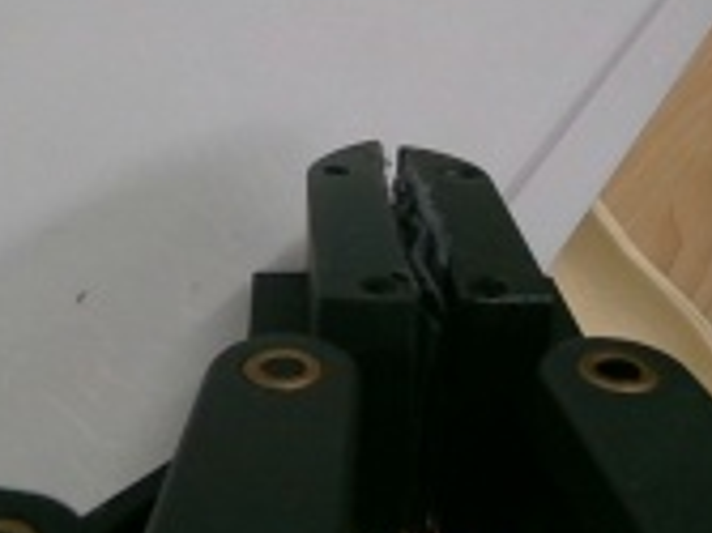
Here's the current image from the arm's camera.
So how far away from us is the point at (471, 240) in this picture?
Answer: Roughly 8.9cm.
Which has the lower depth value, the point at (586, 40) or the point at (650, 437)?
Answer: The point at (650, 437).
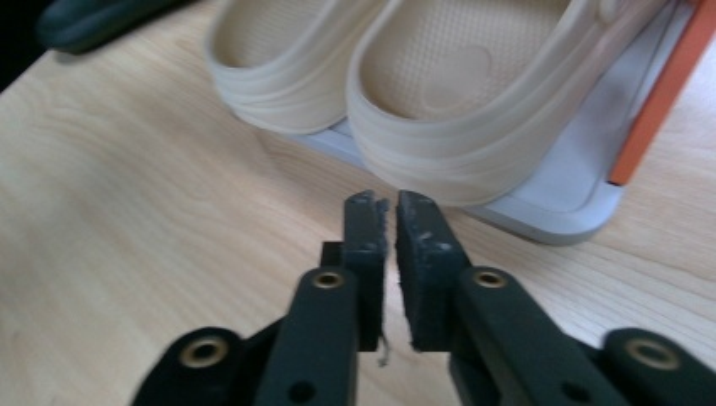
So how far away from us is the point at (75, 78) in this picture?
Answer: Roughly 33.8cm.
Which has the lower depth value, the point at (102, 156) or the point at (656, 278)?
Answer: The point at (656, 278).
